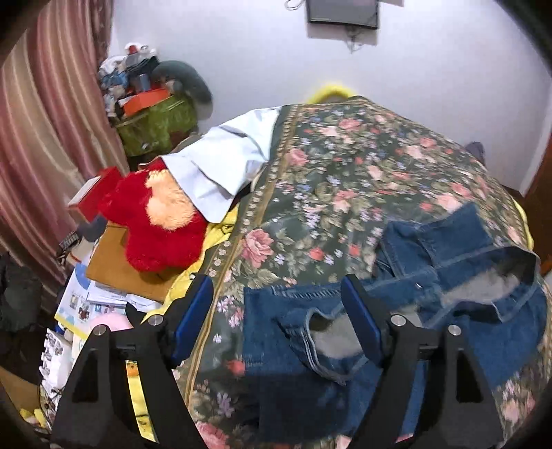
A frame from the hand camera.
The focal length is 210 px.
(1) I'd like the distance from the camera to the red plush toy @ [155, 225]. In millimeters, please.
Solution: about 351 mm
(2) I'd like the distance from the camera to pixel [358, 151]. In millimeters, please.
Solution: about 477 mm
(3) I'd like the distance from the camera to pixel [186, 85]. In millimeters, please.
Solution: about 1098 mm
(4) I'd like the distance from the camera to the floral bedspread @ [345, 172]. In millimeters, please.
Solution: about 450 mm
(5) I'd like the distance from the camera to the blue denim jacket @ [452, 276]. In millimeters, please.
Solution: about 218 mm
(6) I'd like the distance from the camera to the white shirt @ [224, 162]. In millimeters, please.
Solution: about 469 mm
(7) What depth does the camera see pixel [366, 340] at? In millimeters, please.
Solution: about 74 mm
